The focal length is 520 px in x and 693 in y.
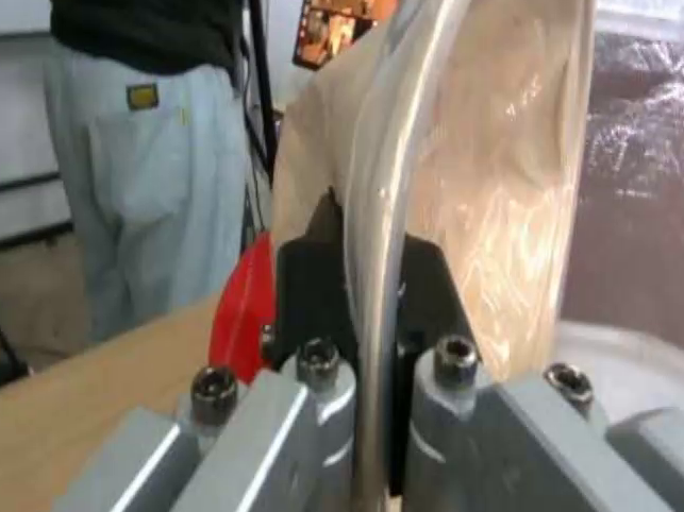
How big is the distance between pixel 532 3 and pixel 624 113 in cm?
17.1

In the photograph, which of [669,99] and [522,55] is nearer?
[522,55]

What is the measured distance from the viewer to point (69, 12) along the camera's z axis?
0.823 metres

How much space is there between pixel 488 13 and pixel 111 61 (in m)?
0.802

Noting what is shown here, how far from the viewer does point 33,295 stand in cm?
222.3

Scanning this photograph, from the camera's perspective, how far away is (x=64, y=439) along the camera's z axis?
434 millimetres

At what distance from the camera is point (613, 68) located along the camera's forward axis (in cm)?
31.9

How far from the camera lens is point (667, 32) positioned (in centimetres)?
31.3

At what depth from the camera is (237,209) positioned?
101.2cm

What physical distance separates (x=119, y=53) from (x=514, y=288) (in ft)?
2.633

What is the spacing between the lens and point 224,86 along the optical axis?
3.079 ft

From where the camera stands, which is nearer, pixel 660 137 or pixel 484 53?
pixel 484 53

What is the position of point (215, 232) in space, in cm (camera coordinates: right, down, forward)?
(-24.3, -3.5, 97.4)

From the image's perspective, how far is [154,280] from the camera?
0.950 metres

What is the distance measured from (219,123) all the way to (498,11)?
2.664 feet

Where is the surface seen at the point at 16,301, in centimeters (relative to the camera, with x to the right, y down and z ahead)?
(-143.8, 15.1, 217.6)

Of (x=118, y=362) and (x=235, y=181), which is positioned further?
(x=235, y=181)
